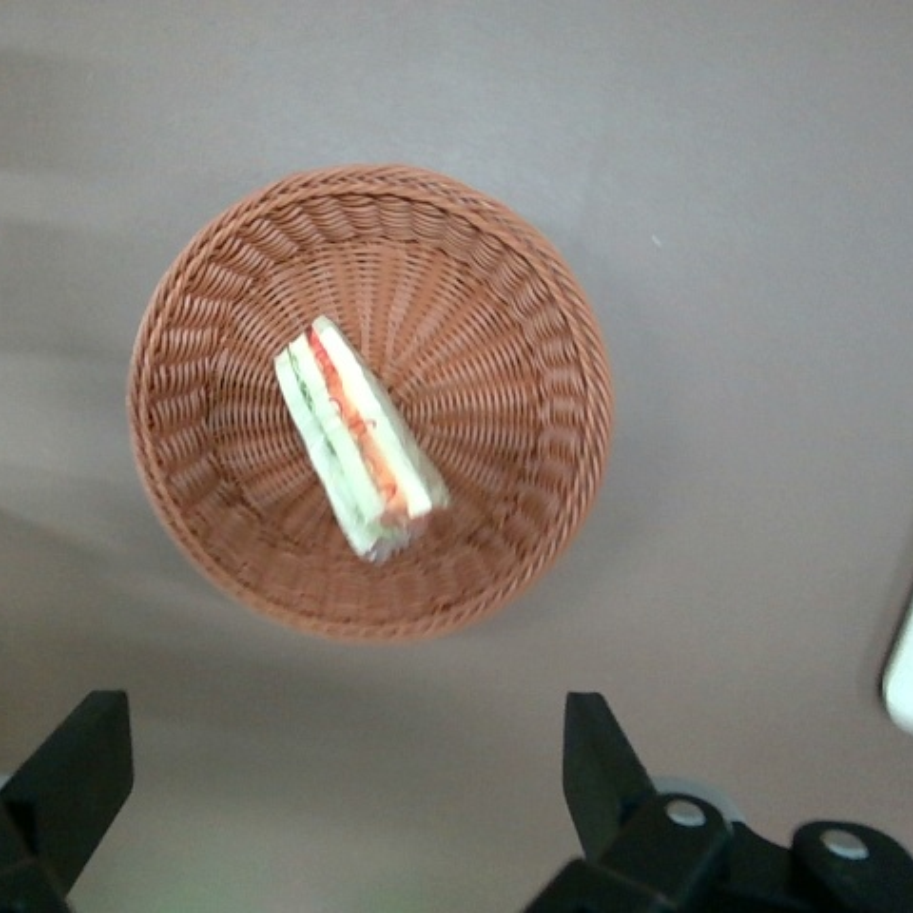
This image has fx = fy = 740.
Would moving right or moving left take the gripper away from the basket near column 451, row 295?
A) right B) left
B
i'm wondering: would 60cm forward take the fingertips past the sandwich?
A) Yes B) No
A
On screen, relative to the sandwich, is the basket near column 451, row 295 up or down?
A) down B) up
B
